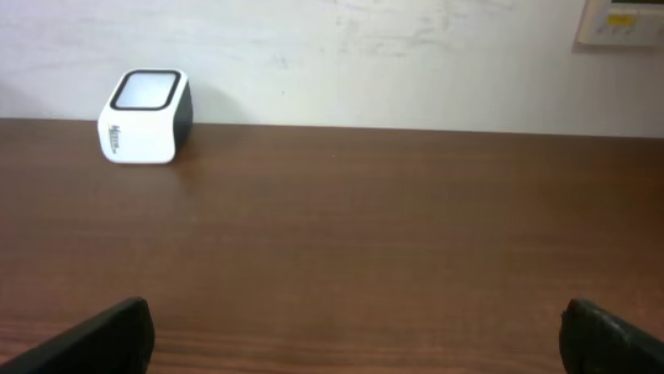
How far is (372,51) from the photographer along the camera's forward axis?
0.566 metres

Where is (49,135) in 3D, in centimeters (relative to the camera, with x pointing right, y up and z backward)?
(-40.5, 7.5, -58.9)

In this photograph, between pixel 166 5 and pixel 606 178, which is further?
pixel 166 5

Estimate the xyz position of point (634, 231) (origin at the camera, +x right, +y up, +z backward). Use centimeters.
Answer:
(31.9, -4.7, -40.5)

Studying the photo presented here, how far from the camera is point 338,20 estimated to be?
0.546 meters

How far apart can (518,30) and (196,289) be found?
1.717ft

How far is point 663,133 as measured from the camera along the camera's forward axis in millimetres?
612

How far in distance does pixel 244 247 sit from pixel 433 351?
0.623ft

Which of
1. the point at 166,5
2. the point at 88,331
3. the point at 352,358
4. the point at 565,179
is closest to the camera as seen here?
the point at 88,331

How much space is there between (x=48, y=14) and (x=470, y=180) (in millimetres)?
612

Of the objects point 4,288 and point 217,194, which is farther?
point 217,194

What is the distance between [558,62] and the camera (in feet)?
1.841

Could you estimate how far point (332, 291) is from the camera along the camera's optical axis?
0.331m

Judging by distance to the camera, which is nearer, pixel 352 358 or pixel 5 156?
pixel 352 358

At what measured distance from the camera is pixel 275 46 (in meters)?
0.567

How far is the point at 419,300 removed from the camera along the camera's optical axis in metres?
0.323

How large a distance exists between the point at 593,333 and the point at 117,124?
52.2 cm

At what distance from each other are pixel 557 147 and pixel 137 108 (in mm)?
581

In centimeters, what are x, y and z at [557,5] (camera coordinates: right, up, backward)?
(30.8, 24.8, -52.1)

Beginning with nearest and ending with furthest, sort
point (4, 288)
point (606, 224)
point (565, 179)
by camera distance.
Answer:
1. point (4, 288)
2. point (606, 224)
3. point (565, 179)

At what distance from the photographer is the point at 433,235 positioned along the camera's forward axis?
39.7 cm

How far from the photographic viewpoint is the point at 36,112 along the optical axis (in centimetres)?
63.8

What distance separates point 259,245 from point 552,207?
12.68 inches
